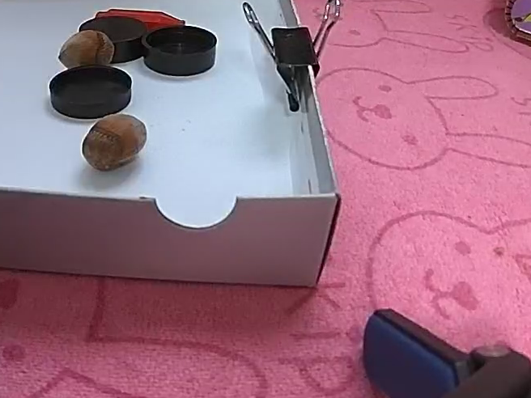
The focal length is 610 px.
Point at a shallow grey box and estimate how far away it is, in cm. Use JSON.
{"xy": [6, 193], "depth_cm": 15.4}
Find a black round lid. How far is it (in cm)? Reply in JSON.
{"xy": [92, 91], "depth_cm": 23.9}
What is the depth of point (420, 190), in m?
0.213
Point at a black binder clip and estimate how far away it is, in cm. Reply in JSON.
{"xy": [295, 51], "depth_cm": 21.7}
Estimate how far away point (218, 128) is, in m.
0.234
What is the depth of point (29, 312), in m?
0.164
